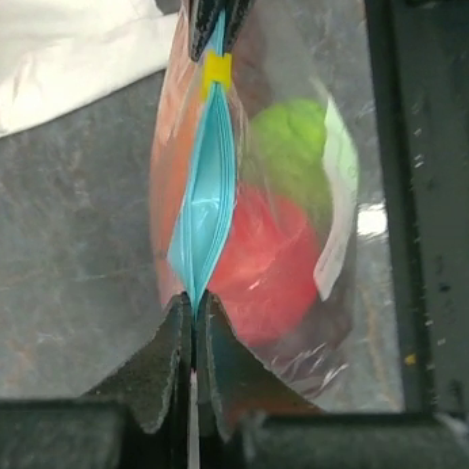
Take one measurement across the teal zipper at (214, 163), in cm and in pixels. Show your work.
Actual size ≈ 1.3 cm
Edge pixels: (191, 159), (236, 168)
Apparent size = √((236 - 191)² + (168 - 159)²) = 46 px
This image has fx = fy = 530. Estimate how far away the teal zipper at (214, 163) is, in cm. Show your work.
Distance = focal length × actual size / apparent size = 530 × 1.3 / 46 = 15.0 cm
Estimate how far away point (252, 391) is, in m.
0.08
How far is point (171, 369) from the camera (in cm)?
9.2
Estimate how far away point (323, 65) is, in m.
0.43
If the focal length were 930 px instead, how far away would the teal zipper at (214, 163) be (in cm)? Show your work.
Distance = focal length × actual size / apparent size = 930 × 1.3 / 46 = 26.3 cm
